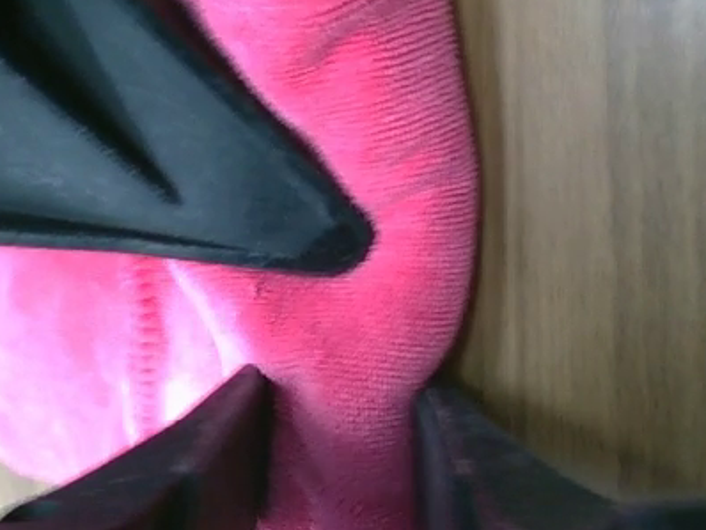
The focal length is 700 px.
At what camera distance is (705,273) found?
11.1cm

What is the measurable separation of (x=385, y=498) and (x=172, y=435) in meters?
0.052

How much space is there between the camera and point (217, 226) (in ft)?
0.411

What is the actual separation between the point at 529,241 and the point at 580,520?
0.069 m

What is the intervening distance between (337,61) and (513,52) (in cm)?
3.1

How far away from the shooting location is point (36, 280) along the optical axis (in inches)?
8.70

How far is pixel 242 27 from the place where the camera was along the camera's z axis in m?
0.117

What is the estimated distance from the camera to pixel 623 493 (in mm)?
127

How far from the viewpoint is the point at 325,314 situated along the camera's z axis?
0.134 m

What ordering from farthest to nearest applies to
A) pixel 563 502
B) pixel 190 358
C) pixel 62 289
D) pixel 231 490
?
1. pixel 62 289
2. pixel 190 358
3. pixel 231 490
4. pixel 563 502

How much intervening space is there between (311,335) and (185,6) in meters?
0.062

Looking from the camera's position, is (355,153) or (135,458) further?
(355,153)

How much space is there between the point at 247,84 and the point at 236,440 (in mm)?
59

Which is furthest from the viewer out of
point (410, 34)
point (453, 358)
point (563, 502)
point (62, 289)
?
point (62, 289)

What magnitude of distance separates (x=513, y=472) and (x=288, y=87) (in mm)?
73

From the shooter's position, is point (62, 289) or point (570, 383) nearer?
point (570, 383)

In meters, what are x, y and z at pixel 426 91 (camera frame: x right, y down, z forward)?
(0.013, -0.030, 0.122)

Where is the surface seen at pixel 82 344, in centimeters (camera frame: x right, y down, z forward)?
(-8.2, 2.4, 21.2)

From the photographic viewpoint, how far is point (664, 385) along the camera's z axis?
0.118 m

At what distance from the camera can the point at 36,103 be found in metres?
0.117

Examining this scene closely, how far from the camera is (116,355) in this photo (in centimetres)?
19.9

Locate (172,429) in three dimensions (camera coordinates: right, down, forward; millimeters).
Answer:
(-27, 25, 103)

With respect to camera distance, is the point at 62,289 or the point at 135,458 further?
the point at 62,289
